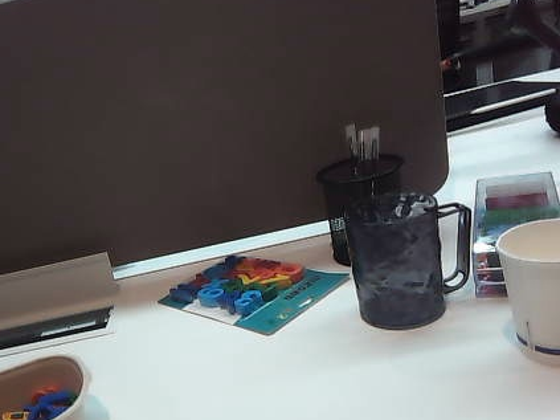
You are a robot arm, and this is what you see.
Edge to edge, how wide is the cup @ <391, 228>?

Around 10.6 centimeters across.

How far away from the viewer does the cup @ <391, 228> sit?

I'd say 48.0 centimeters.

